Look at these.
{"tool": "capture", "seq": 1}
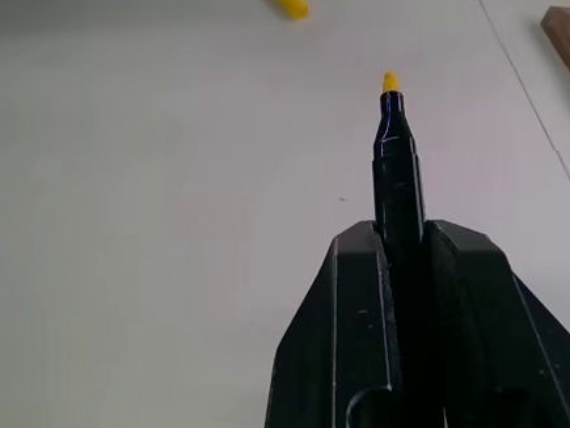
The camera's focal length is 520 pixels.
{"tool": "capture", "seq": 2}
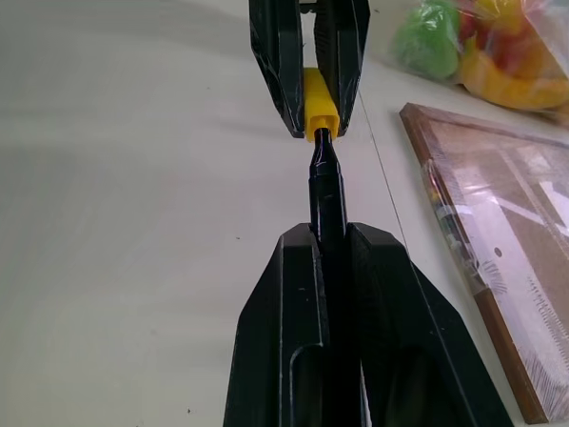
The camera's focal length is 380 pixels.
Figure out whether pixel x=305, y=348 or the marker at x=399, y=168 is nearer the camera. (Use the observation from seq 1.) pixel x=305, y=348
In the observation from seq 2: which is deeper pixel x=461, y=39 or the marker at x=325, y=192 pixel x=461, y=39
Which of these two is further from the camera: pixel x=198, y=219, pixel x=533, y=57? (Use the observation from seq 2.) pixel x=533, y=57
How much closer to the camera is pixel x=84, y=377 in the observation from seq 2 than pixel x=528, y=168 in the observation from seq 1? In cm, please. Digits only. 12.0
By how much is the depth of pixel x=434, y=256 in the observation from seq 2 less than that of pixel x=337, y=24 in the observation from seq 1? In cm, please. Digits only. 5.4
